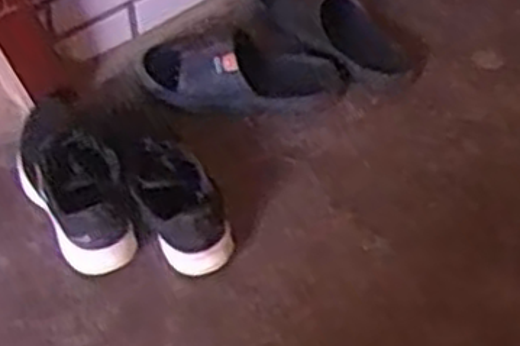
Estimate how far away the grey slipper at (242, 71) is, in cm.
133.2
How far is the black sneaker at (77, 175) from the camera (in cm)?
119.3
